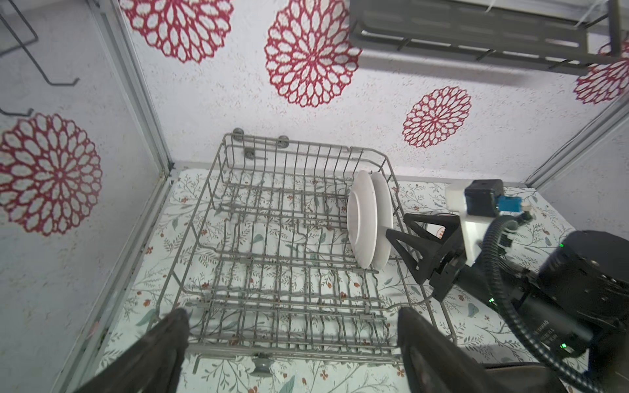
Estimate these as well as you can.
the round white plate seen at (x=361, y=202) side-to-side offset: right 4.8 in
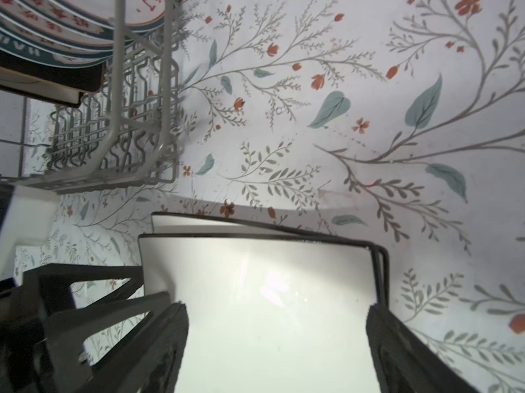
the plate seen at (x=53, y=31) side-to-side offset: left 8.3 in
